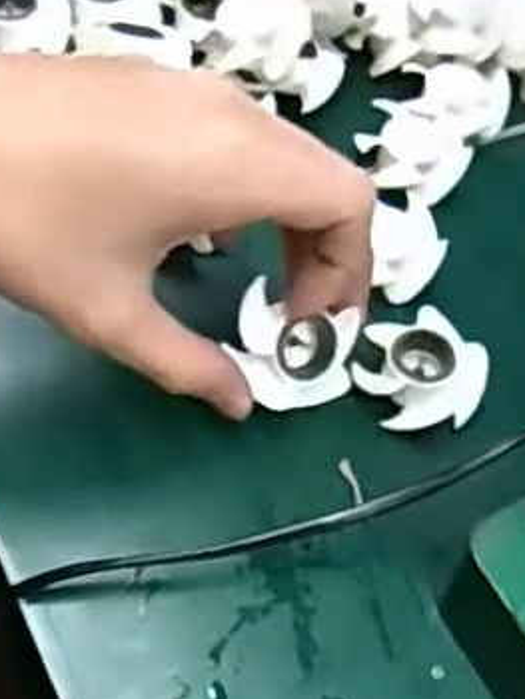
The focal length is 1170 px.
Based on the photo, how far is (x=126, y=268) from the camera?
0.340m

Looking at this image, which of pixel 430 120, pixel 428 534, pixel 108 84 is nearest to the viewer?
pixel 108 84

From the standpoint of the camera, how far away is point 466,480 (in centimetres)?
36.2

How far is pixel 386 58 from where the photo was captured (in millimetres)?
494

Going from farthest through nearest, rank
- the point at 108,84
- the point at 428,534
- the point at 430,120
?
the point at 430,120 > the point at 428,534 > the point at 108,84

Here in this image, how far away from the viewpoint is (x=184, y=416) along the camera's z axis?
408 mm

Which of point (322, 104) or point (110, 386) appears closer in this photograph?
point (110, 386)

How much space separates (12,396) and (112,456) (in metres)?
0.040

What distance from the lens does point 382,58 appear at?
49.5 centimetres

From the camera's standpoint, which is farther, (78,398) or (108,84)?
(78,398)

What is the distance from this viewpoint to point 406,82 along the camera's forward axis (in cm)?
49.1

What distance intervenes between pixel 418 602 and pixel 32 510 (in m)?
0.134

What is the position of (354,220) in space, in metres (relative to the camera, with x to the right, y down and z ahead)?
(0.027, -0.037, 0.347)

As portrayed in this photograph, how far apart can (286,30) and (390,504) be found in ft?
0.641

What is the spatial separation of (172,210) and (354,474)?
116 mm

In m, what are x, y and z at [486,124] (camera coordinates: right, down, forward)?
(0.090, -0.090, 0.476)

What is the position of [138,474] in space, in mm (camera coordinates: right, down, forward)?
(-42, 43, 404)

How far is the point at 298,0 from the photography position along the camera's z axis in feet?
1.528

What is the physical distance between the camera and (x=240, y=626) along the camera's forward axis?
0.356m

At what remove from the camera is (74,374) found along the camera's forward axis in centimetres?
41.4

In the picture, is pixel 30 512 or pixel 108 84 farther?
pixel 30 512

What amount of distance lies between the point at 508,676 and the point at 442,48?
269mm
